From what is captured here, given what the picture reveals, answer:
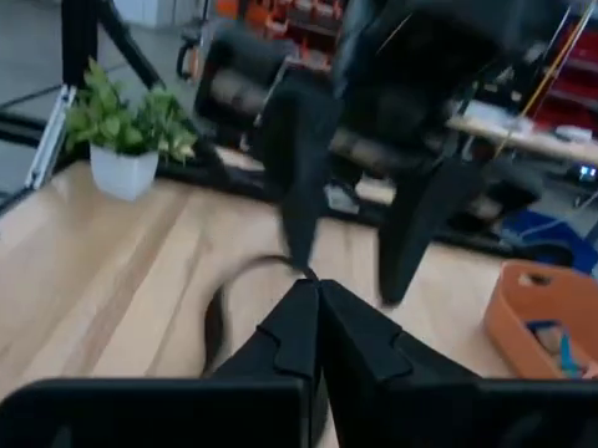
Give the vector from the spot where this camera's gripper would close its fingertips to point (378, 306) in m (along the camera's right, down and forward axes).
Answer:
(0.087, 0.077, 0.365)

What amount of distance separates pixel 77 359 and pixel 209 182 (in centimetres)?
34.7

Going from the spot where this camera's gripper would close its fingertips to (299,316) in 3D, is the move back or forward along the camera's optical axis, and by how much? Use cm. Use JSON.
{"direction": "back", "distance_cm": 2.8}

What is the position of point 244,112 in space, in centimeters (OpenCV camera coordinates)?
(-2.8, -5.7, 20.6)

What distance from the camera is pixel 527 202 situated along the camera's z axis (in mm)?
219

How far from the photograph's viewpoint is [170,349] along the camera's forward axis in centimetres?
34.3

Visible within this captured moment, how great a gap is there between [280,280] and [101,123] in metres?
0.27

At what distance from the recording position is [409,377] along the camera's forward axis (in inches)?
2.31

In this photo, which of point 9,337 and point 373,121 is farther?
point 9,337

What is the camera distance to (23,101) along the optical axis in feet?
8.45

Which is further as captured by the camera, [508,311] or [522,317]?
[522,317]

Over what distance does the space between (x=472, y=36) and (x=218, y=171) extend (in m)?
0.48

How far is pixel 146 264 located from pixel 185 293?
60mm

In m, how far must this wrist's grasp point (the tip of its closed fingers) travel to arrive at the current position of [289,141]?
0.09

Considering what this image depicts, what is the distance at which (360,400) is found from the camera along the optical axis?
69 mm

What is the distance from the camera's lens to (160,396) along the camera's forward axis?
0.113ft

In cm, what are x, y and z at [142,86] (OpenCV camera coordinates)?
(-18.9, -16.6, 47.8)

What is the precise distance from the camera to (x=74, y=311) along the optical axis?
0.35 meters

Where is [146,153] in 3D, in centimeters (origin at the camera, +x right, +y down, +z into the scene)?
(-19.3, -8.9, 50.0)

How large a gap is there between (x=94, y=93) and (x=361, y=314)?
1.520ft

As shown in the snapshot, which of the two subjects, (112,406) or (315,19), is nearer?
(112,406)

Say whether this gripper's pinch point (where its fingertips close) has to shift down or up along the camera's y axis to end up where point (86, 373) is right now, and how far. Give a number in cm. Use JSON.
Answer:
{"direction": "down", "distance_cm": 9.7}

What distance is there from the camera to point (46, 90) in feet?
9.14

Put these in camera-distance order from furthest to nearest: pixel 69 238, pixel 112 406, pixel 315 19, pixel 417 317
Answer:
pixel 315 19, pixel 417 317, pixel 69 238, pixel 112 406

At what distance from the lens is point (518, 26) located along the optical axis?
0.17 m

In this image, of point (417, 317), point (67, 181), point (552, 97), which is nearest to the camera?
point (417, 317)

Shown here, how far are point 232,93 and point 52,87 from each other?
3327 millimetres
